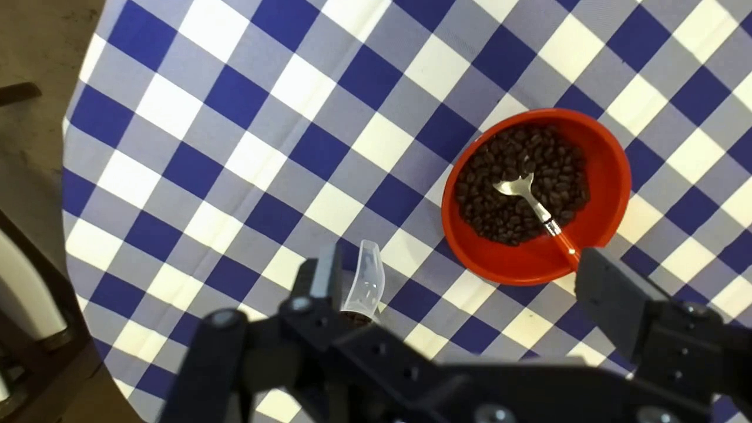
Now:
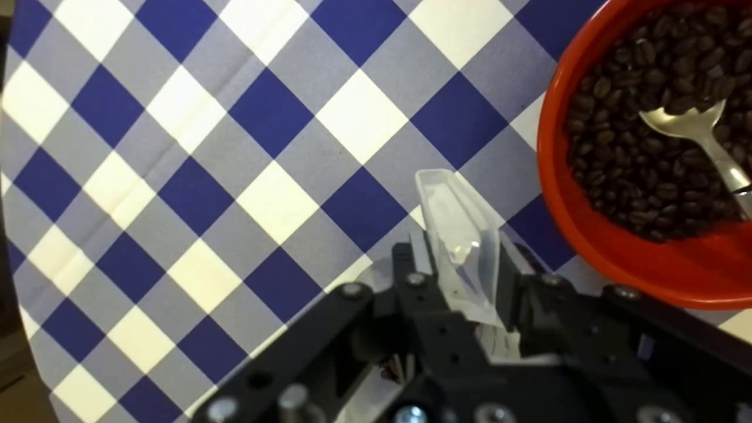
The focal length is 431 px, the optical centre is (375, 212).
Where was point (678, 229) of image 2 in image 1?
[524, 237]
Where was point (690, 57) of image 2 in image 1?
[511, 156]
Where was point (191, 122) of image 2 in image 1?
[219, 232]
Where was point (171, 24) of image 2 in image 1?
[190, 176]
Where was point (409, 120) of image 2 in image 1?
[364, 205]
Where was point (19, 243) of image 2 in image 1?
[102, 335]
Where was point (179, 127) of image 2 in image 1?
[210, 237]
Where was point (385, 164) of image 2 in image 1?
[355, 232]
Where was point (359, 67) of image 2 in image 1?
[326, 180]
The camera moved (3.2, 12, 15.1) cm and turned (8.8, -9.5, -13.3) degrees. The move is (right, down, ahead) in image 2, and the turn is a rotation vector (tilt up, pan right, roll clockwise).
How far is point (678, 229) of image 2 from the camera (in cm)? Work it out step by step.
In image 1: (524, 237)
Lens distortion: small
Without the rotation = (524, 237) rotated by (-8.8, 9.5, 13.3) degrees = (596, 355)
Parallax in y = 355 - 229 = 126 px
Pixels from centre = 355 - 212 = 143 px
Depth = (focal length * move down - pixels from centre * move ahead) / parallax = (431 * 12 - 143 * 15.1) / 126 = (5172 - 2159.3) / 126 = 3012.7 / 126 = 23.9 cm
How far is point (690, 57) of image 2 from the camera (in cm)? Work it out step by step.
In image 1: (511, 156)
Lens distortion: small
Without the rotation = (511, 156) rotated by (-8.8, 9.5, 13.3) degrees = (596, 264)
Parallax in y = 264 - 57 = 207 px
Pixels from centre = 264 - 212 = 52 px
Depth = (focal length * move down - pixels from centre * move ahead) / parallax = (431 * 12 - 52 * 15.1) / 207 = (5172 - 785.2) / 207 = 4386.8 / 207 = 21.2 cm
